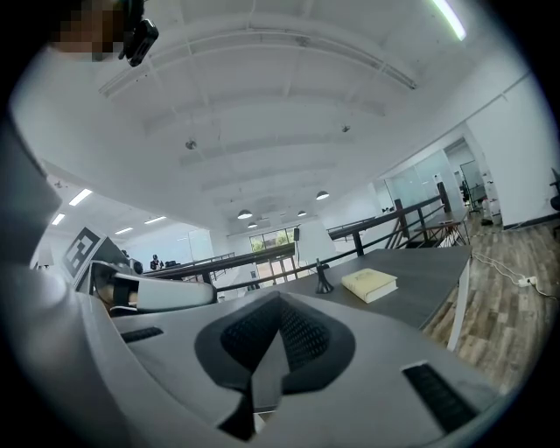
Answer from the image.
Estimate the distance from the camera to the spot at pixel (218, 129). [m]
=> 2.3 metres
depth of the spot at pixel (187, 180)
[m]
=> 3.4 metres
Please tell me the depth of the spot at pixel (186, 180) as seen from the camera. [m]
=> 3.4 metres
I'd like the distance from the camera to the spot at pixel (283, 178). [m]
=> 4.9 metres
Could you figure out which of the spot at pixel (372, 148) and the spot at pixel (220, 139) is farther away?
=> the spot at pixel (372, 148)
